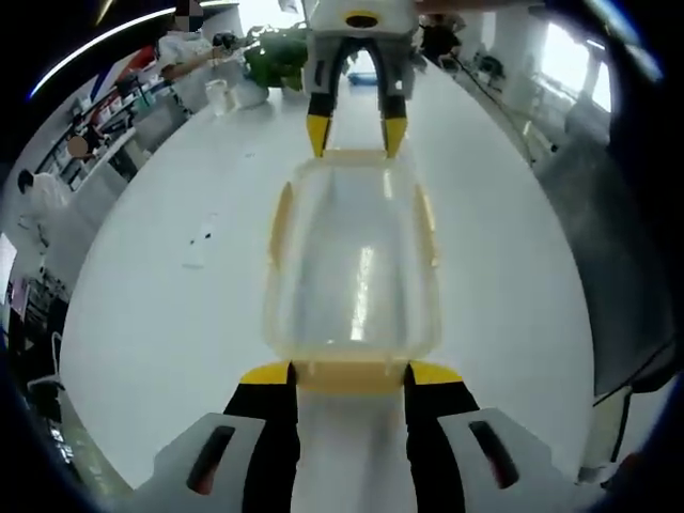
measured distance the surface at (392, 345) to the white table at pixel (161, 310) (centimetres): 31.4
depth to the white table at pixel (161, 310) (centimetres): 23.8
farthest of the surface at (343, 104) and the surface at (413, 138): surface at (343, 104)
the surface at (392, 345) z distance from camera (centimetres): 18.4
